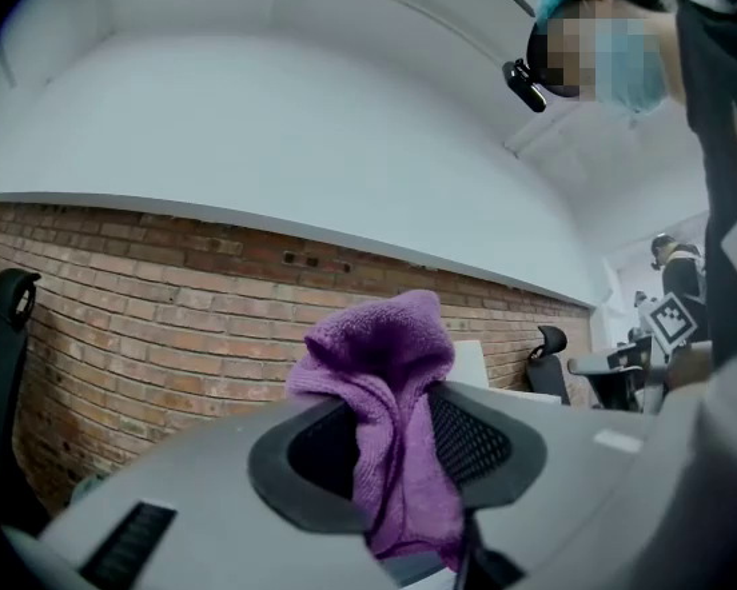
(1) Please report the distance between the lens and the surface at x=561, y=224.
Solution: 57.5 in
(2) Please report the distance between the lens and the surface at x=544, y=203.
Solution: 53.1 in
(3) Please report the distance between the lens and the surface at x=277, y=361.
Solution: 22.2 in
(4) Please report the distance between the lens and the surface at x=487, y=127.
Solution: 49.7 in
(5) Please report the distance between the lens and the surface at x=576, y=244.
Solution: 62.0 in
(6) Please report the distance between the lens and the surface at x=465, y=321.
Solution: 33.6 in
